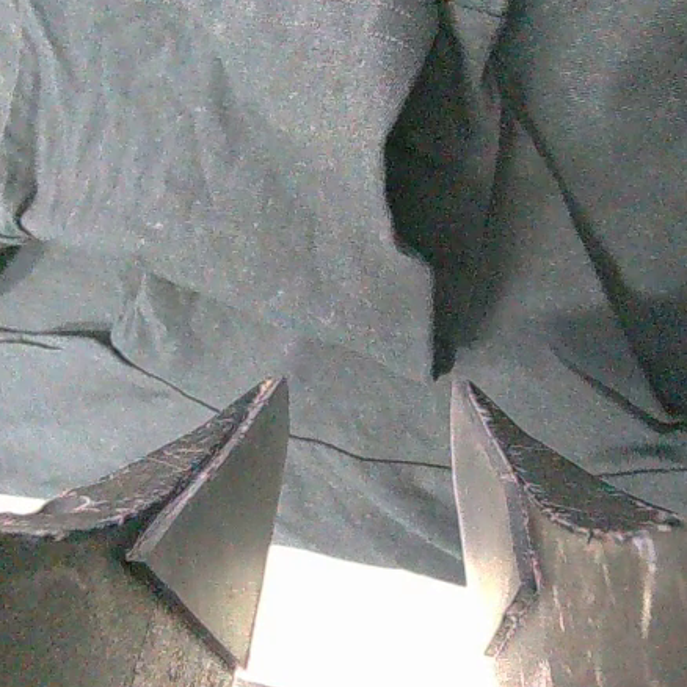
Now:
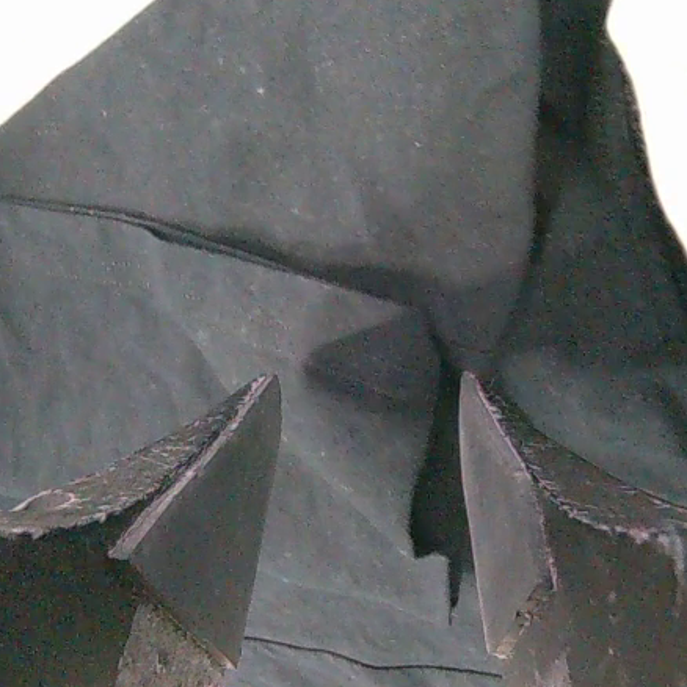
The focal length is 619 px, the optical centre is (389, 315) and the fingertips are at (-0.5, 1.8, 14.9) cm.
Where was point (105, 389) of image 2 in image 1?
[136, 123]
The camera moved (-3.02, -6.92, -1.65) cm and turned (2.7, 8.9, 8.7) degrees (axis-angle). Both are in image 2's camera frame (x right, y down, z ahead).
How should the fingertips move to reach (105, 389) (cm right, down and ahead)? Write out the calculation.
In image 1: (136, 123)
Lens distortion: small
Corrected for the turn = (136, 123) rotated by (-2.7, -8.9, -8.7) degrees = (-7, 190)
Shift in y = 190 - 389 = -199 px
Pixels from centre = 190 - 315 = -125 px
Depth = (focal length * move down - pixels from centre * move ahead) / shift = (619 * (-6.92) - (-125) * (-1.65)) / (-199) = (-4283.48 - 206.25) / (-199) = -4489.73 / (-199) = 22.6 cm
Right of the camera = (x - centre x) * depth / focal length = (105 - 389) * 22.6 / 619 = -10.4 cm
Down from the camera = (y - centre y) * depth / focal length = (389 - 315) * 22.6 / 619 = 2.7 cm
From the fingertips = (right, down, depth) - fingertips = (-10.4, 2.7, 22.6) - (-0.5, 1.8, 14.9) = (-9.9, 0.9, 7.7) cm
Between the fingers? no
